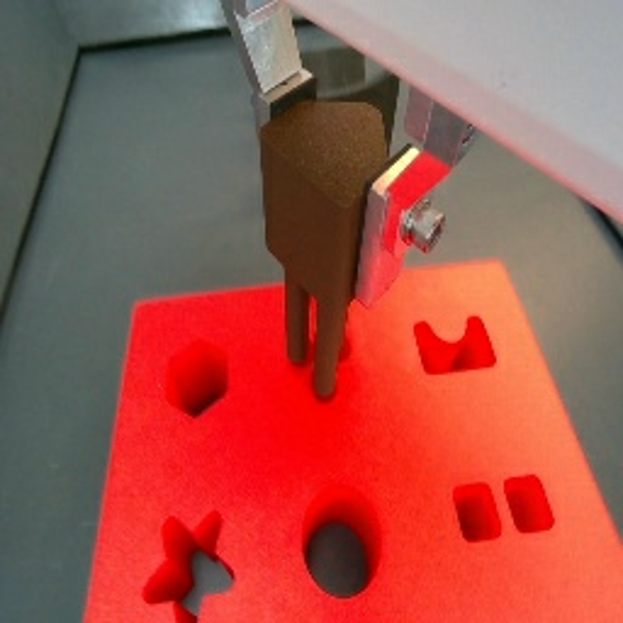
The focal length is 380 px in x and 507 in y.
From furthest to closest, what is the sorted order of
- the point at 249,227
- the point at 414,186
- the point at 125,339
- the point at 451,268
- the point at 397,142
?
the point at 397,142
the point at 249,227
the point at 125,339
the point at 451,268
the point at 414,186

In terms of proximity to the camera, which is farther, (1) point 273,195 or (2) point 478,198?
(2) point 478,198

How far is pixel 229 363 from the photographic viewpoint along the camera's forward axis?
8.18 inches

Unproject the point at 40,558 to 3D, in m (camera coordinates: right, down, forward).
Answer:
(-0.147, 0.102, 0.210)

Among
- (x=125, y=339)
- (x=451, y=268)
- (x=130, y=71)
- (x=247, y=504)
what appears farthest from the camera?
(x=130, y=71)

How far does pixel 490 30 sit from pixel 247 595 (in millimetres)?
164

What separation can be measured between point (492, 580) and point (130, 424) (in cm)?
17.6

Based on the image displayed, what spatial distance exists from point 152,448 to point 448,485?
0.143 m

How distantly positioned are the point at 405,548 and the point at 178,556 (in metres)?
0.106

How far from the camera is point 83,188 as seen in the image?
1.155 feet

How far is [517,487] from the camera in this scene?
183 mm

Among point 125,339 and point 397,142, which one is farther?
point 397,142

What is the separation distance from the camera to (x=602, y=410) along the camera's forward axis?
246 mm

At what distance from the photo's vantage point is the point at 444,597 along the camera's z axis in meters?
0.156

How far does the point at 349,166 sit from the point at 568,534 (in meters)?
0.157

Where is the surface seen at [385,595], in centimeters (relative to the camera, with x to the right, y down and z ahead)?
(3.4, 8.7, 15.7)

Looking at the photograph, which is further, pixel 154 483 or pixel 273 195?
pixel 154 483

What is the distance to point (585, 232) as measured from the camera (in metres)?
0.321

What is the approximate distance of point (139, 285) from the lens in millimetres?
298

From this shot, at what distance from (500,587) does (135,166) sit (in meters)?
0.375

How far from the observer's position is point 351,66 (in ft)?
1.311

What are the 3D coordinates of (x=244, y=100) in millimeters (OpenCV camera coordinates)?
(-65, -176, 417)

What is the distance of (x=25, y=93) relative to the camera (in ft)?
1.213
